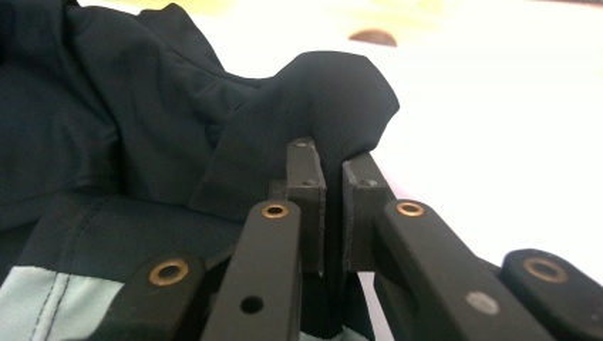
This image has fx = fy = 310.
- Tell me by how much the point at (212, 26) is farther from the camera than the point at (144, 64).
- Close to 148 mm.
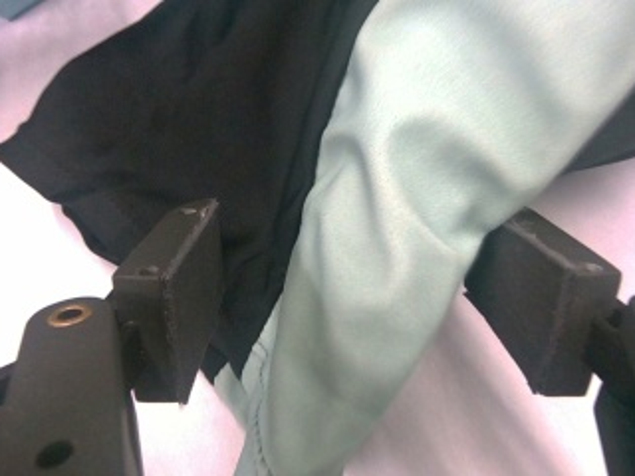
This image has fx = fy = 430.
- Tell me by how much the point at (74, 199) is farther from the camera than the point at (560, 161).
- Close to 88 mm.
